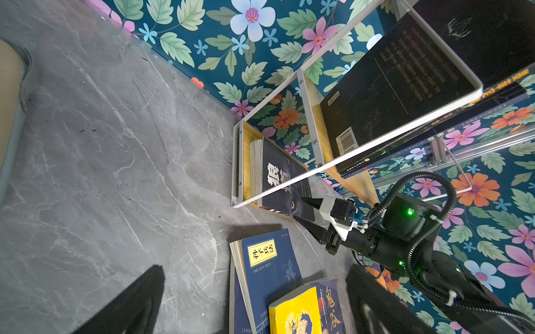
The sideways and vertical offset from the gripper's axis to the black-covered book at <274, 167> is 43 millimeters right and 99 millimeters down.
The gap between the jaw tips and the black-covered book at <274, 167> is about 333 millimeters.
